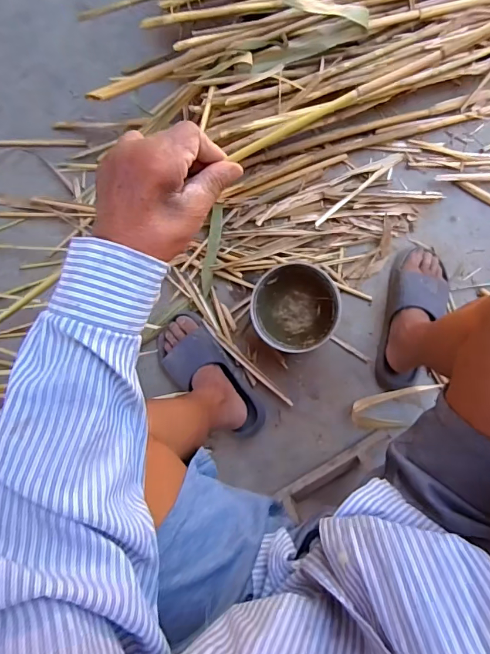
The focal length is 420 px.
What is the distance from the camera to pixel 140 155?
0.939 feet

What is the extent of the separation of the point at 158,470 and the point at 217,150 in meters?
0.30

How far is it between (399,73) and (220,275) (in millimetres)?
491

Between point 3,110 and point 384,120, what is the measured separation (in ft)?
2.52

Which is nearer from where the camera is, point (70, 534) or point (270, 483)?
point (70, 534)

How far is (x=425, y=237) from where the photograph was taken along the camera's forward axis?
777 mm

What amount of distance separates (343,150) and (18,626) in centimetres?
79.4

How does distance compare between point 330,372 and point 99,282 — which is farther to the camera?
point 330,372

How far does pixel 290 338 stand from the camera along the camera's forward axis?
0.79m

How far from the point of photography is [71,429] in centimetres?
29.8

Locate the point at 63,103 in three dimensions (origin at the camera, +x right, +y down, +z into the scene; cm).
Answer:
(-35.7, -45.5, 88.2)

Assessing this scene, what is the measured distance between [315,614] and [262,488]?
532 millimetres

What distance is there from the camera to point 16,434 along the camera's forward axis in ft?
0.98

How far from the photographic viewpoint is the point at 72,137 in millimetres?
892

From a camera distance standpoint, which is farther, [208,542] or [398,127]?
[398,127]

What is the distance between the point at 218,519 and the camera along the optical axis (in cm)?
45.0

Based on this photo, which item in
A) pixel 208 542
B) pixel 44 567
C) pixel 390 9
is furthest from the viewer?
pixel 390 9

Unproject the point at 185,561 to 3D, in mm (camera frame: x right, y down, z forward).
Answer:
(-50, 215, 410)

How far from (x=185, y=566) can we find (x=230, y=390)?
1.268ft

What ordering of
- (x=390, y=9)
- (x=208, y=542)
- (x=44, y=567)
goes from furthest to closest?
(x=390, y=9)
(x=208, y=542)
(x=44, y=567)

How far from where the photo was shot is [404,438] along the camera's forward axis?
1.684 feet

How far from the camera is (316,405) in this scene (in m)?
0.82

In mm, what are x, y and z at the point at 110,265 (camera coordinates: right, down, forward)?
(-88, -42, 296)
